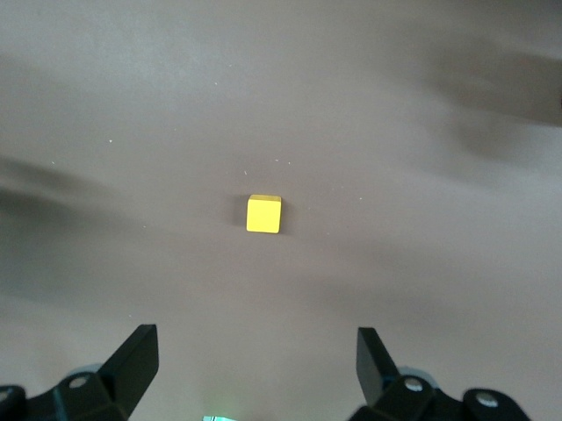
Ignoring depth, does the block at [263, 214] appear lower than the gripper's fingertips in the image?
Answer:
No.
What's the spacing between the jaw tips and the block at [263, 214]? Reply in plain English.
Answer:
The distance from the fingertips to the block at [263, 214] is 35.7 centimetres.
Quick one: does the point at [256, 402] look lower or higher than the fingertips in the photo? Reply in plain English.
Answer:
The point at [256, 402] is lower in the photo.
